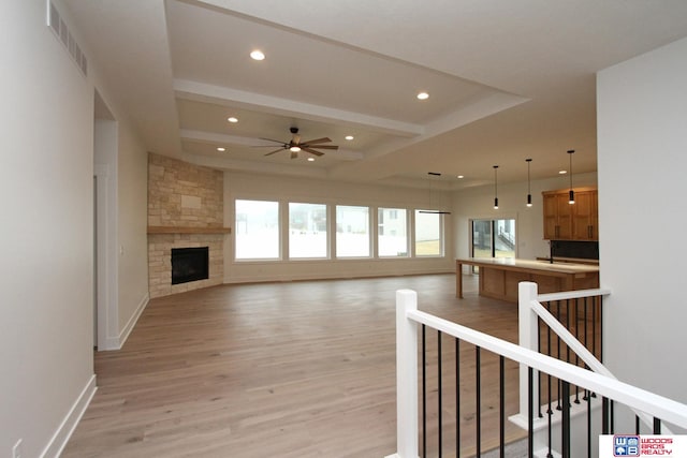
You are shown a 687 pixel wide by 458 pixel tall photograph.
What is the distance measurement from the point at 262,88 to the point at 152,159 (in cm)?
358

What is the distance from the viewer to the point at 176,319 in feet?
16.4

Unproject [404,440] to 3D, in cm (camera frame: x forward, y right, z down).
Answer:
(187, 34, 119)

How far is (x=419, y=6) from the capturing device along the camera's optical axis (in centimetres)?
218

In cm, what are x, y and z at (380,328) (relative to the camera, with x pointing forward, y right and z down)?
(459, 51, 138)

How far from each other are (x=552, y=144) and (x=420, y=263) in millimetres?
6250

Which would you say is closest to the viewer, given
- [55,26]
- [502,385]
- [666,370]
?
[502,385]

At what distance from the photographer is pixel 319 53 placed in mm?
3170

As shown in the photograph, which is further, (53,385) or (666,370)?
(666,370)

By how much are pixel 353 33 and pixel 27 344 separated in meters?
2.76

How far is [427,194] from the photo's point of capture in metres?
11.4

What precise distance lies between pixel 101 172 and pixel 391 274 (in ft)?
27.2

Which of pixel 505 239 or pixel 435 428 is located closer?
pixel 435 428

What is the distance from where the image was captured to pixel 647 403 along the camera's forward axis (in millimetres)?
860

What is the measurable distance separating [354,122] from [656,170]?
336cm

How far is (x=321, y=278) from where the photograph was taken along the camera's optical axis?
9.52 meters

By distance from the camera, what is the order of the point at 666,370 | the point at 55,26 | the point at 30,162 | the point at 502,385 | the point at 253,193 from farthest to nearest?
1. the point at 253,193
2. the point at 666,370
3. the point at 55,26
4. the point at 30,162
5. the point at 502,385

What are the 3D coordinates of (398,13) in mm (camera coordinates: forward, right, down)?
(2240, 372, -1452)

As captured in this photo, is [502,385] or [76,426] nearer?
[502,385]

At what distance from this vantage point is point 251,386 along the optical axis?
9.43 ft

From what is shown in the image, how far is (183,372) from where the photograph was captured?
3137mm

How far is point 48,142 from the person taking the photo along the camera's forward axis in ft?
6.33

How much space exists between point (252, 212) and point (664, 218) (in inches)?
314
